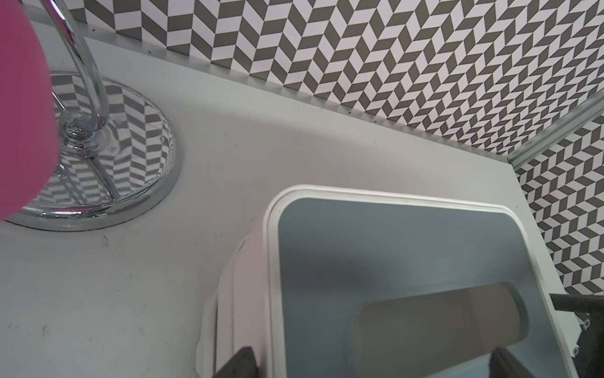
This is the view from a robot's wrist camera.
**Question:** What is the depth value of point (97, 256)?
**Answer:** 28.5cm

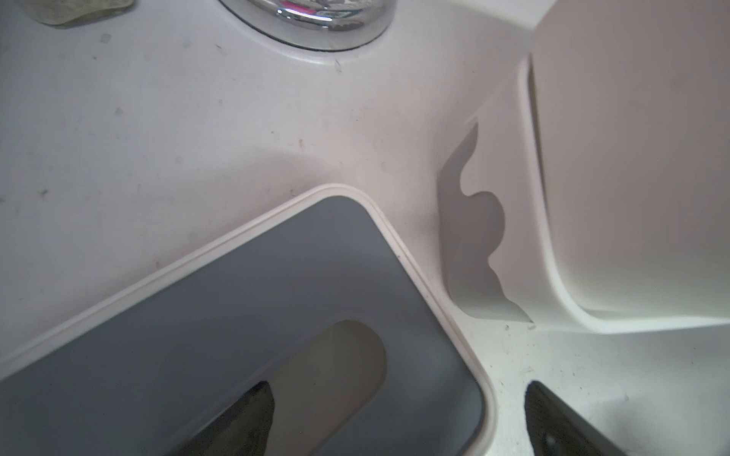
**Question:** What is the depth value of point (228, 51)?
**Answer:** 17.9cm

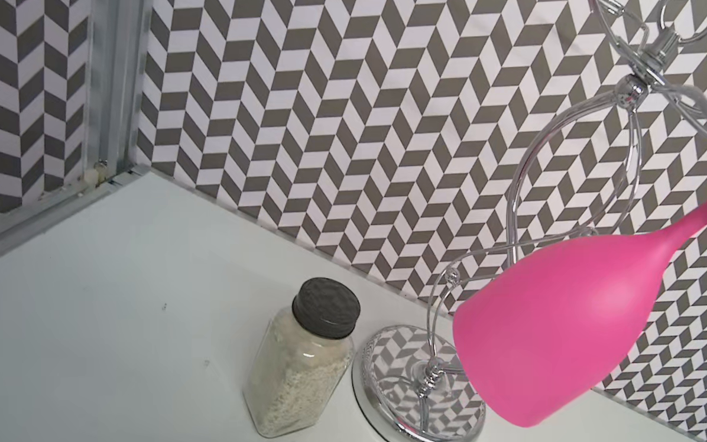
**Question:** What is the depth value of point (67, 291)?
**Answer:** 36.3cm

